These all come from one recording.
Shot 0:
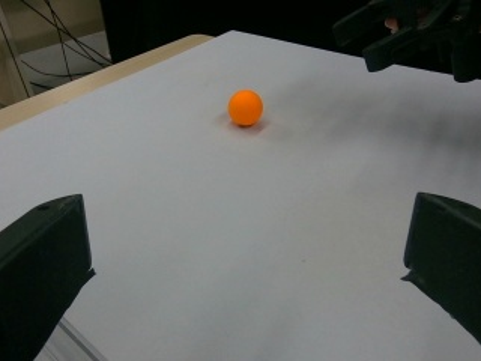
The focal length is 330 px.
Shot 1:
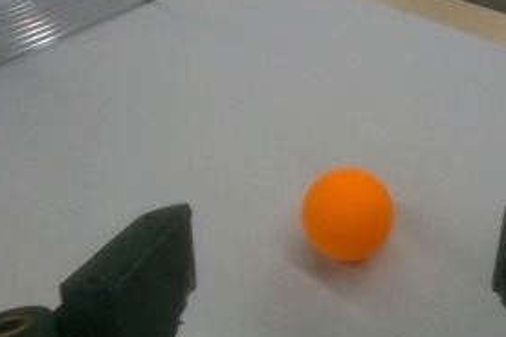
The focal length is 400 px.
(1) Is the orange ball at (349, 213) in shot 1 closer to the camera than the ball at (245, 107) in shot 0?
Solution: yes
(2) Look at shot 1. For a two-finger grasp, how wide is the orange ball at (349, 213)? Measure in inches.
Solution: 1.5 in
